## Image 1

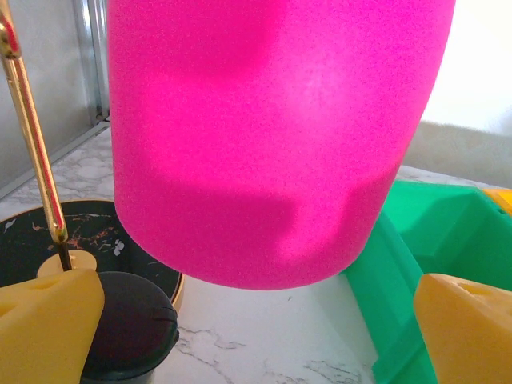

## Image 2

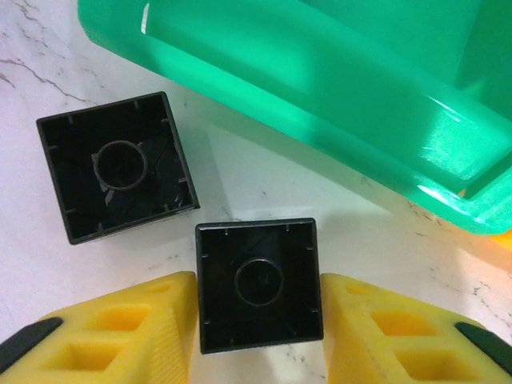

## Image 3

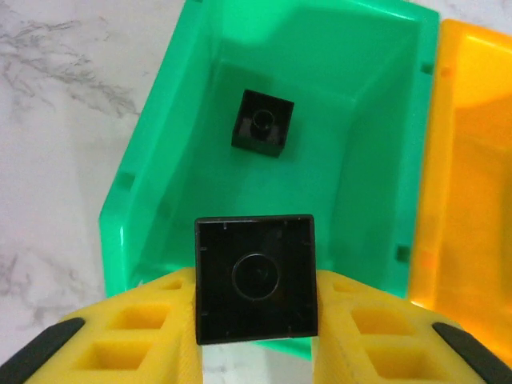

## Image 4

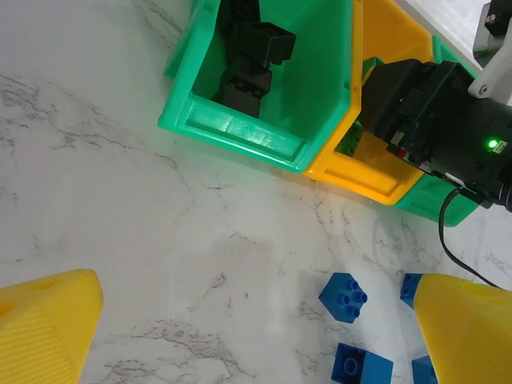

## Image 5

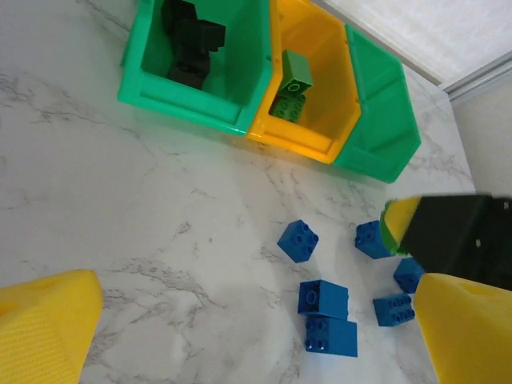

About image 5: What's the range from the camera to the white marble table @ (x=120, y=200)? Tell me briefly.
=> About 25.4cm.
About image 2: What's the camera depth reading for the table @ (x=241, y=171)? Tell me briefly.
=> Maybe 10.6cm.
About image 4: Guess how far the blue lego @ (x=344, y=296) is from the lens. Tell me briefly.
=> Roughly 26.8cm.
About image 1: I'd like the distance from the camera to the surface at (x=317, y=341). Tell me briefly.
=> 21.8cm.
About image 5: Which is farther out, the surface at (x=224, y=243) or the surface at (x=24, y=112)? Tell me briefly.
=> the surface at (x=224, y=243)
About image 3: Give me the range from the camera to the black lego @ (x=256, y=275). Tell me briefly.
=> 8.4cm.
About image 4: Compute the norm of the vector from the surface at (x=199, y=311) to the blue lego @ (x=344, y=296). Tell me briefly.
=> It comes to 12.5cm.
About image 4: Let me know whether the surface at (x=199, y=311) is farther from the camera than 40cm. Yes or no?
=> No.
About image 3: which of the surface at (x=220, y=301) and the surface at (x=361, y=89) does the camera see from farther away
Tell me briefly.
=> I'd go with the surface at (x=361, y=89).
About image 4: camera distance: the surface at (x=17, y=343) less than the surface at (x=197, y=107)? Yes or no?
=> Yes.
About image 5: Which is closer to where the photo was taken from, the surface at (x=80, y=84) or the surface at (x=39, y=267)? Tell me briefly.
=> It looks like the surface at (x=39, y=267) is nearer.
